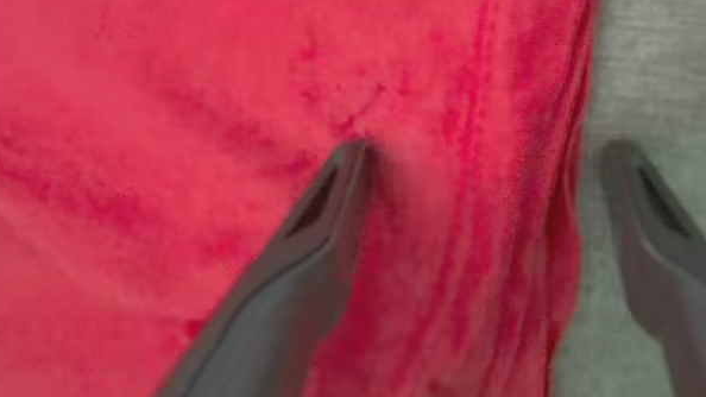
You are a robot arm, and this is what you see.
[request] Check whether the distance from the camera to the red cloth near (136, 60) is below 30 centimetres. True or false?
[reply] True
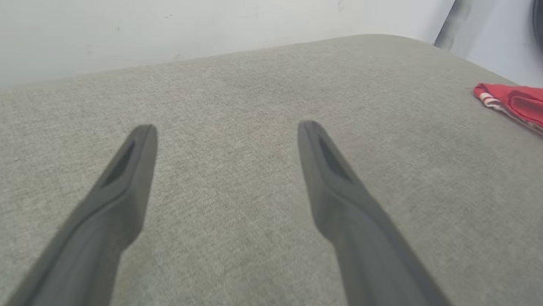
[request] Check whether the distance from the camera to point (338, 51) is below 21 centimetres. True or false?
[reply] False
